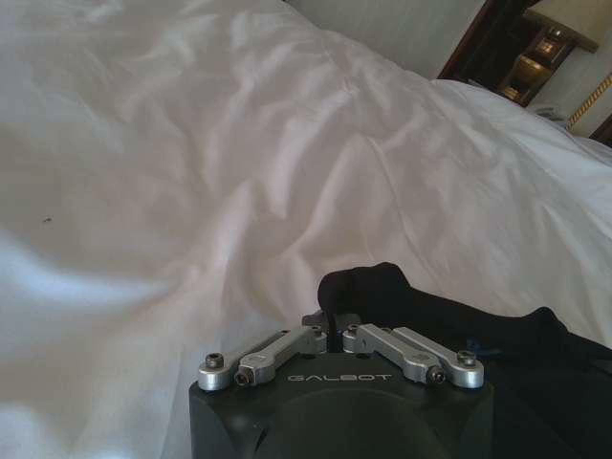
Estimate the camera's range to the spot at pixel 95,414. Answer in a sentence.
The distance from the camera to the spot at pixel 95,414 is 15.0 centimetres.

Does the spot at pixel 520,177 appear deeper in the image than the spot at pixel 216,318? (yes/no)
yes

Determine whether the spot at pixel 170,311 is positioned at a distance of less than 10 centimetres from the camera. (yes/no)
no

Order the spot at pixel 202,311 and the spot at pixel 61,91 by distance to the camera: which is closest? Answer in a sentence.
Between the spot at pixel 202,311 and the spot at pixel 61,91, the lens is nearest to the spot at pixel 202,311.

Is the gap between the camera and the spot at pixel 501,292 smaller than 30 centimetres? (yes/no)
no

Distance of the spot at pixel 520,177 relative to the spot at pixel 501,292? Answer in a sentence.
Taking depth into account, the spot at pixel 501,292 and the spot at pixel 520,177 are 46.7 centimetres apart.

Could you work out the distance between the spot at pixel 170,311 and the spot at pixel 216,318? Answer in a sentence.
The distance separating the spot at pixel 170,311 and the spot at pixel 216,318 is roughly 2.4 centimetres.

